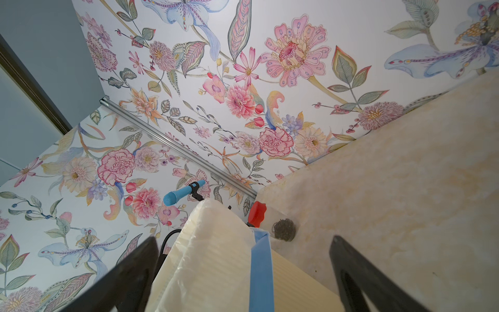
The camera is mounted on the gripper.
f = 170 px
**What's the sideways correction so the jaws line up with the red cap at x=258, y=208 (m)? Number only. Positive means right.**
0.042

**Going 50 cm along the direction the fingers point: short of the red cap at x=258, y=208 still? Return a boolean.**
False

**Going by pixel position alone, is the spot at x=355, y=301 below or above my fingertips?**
Below

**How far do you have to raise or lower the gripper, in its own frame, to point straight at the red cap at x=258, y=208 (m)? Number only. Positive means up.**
-0.291

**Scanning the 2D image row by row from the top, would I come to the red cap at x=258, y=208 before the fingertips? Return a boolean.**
True

